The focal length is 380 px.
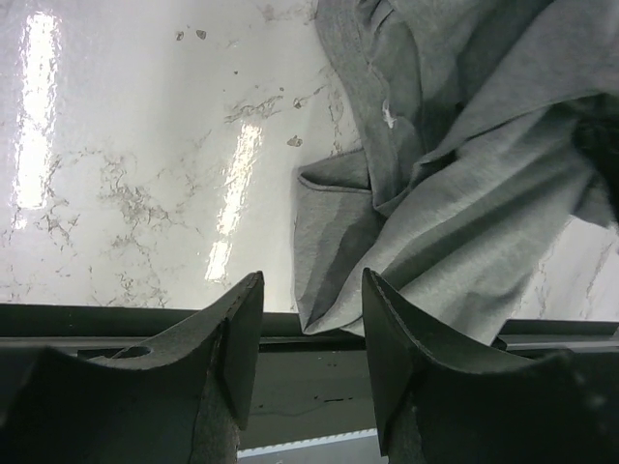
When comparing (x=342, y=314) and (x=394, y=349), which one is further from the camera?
(x=342, y=314)

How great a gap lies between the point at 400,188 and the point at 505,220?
3.04 inches

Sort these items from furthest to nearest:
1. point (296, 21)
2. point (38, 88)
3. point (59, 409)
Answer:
point (296, 21)
point (38, 88)
point (59, 409)

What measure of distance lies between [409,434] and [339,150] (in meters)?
0.226

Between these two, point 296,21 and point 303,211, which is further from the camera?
point 303,211

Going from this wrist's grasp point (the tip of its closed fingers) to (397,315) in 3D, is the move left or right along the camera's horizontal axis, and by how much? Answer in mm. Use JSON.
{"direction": "right", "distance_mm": 23}

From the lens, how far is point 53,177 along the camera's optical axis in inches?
8.32

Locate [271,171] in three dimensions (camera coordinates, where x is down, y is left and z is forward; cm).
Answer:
(-4.3, 3.0, 26.4)

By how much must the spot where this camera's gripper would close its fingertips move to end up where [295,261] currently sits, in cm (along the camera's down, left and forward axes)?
(0.4, 1.4, 15.4)

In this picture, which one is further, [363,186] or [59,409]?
[363,186]

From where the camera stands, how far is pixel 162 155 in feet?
0.755

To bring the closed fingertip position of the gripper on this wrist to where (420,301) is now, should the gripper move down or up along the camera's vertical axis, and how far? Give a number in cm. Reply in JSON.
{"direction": "down", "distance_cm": 3.1}

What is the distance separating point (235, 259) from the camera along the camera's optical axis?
28.1 centimetres

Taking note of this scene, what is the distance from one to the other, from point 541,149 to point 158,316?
27.3cm

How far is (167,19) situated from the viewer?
203 mm

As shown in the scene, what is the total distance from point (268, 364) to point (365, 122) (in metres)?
0.221

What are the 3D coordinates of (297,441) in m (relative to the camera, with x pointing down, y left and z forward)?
(0.217, 0.018, 0.392)

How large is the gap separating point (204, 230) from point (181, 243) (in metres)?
0.018

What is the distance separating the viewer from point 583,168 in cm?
23.0

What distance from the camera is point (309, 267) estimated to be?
1.002ft

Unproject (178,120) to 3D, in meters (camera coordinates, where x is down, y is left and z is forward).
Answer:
(-0.068, 0.082, 0.226)

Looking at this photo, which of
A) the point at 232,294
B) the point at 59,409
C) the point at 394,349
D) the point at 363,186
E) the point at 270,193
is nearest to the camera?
the point at 59,409

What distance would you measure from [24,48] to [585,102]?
28.6 cm

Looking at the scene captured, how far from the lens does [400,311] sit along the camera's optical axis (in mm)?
102

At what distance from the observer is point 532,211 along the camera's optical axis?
0.827 feet

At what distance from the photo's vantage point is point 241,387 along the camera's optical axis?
0.106 meters

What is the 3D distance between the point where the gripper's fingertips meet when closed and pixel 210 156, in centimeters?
13.2
